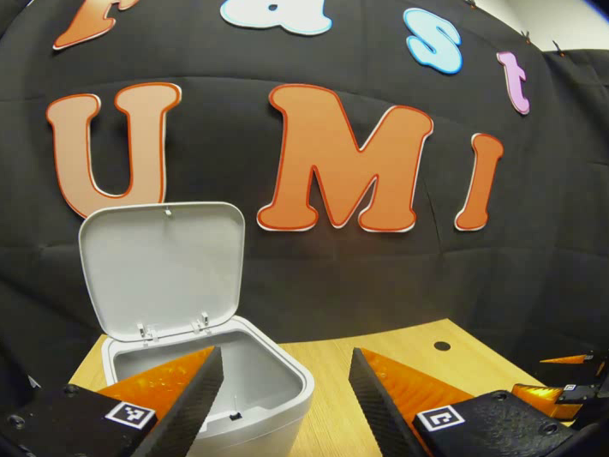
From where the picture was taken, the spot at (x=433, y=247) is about 28 in away.
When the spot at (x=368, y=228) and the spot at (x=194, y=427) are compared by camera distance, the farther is the spot at (x=368, y=228).
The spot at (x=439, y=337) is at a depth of 32 in.
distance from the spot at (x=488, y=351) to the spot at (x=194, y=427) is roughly 39 in
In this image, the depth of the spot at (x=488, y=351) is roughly 27 in.
